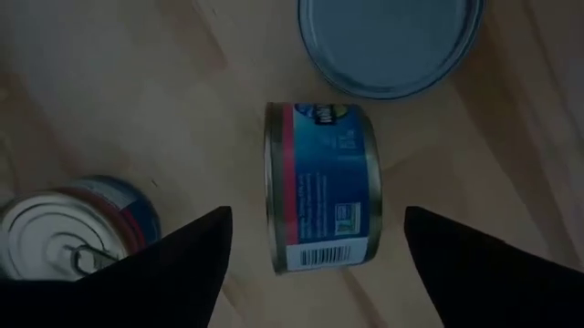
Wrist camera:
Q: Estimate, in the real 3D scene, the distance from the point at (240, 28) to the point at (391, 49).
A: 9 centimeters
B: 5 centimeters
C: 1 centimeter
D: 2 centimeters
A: A: 9 centimeters
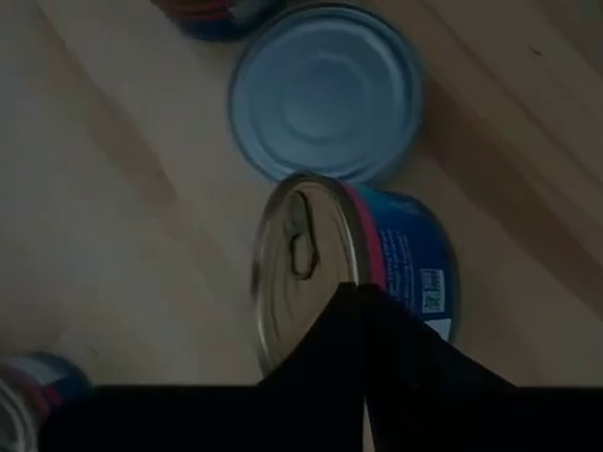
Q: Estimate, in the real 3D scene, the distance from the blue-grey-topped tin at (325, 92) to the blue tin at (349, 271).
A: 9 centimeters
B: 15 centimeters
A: A: 9 centimeters
